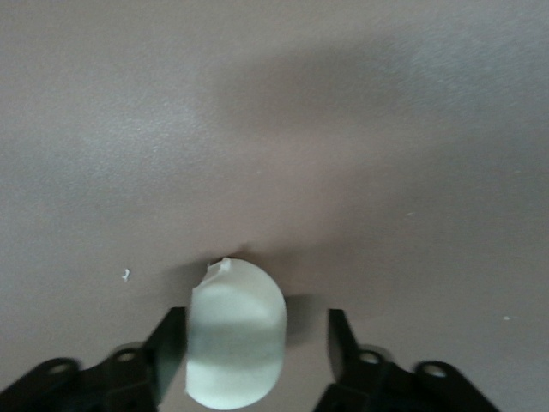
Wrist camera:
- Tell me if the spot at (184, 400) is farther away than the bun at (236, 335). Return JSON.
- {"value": true}
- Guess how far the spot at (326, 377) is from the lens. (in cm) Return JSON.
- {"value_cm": 18.6}
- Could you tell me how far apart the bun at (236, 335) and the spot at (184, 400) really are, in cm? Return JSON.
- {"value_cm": 8.7}
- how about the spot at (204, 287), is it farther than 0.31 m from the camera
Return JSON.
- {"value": false}
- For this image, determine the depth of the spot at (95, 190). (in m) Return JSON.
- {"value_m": 0.157}
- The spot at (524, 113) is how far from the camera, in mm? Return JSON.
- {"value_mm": 146}
